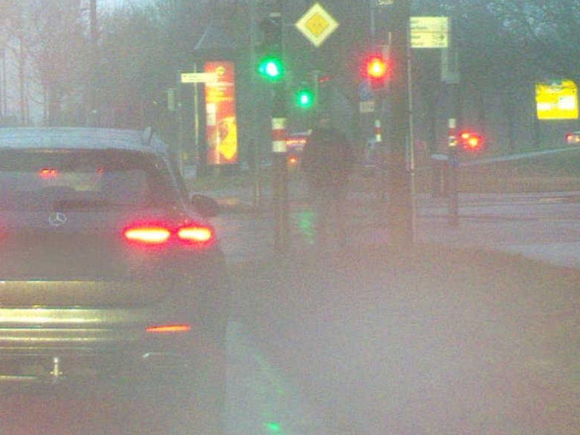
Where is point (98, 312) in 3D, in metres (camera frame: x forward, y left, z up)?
(13.13, 0.98, -0.48)

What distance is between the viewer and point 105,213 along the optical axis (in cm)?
1307

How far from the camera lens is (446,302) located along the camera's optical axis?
19418mm

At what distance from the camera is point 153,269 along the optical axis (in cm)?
1309

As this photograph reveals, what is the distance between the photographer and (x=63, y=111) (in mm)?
13003

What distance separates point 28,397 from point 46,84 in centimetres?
158

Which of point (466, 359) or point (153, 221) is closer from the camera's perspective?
point (153, 221)

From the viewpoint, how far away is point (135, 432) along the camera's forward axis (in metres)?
13.0

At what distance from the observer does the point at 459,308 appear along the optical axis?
18.8 m

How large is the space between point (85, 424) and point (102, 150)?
4.55ft

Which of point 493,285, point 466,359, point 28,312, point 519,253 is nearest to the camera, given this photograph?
point 28,312

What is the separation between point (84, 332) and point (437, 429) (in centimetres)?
185

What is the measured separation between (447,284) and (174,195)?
8324 millimetres

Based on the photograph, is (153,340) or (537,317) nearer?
(153,340)

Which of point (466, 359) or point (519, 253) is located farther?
point (519, 253)

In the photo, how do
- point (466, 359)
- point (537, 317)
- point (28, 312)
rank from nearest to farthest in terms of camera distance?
point (28, 312)
point (466, 359)
point (537, 317)

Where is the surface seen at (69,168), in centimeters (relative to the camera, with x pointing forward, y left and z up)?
(1306, 113, 25)

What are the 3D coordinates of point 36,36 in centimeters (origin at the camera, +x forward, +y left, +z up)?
(1306, 130, 92)

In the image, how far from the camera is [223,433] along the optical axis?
13052 millimetres

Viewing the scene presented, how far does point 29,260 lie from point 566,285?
25.3ft

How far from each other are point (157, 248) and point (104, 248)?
0.27 m

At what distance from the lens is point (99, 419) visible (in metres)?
13.0

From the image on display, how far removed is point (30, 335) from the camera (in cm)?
1300
